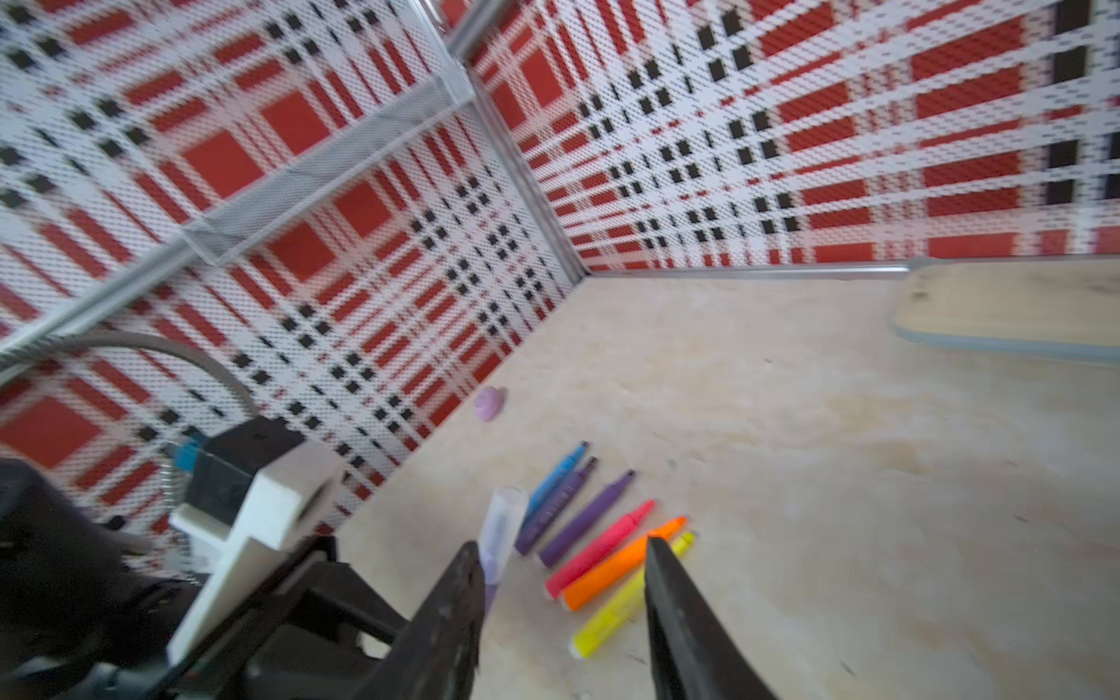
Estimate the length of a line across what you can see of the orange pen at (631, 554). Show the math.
Real size ≈ 12.6 cm
Edge pixels: (562, 605), (685, 516)
Apparent size = sqrt((685 - 562)^2 + (605 - 516)^2) = 152 px
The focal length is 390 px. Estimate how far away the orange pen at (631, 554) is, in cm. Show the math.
Depth = focal length * real size / apparent size = 390 * 12.6 / 152 = 32.3 cm
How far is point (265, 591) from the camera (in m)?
0.188
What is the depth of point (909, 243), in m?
0.441
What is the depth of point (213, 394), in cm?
57.6
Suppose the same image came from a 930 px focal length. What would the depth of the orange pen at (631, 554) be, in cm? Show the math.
Depth = focal length * real size / apparent size = 930 * 12.6 / 152 = 77.1 cm
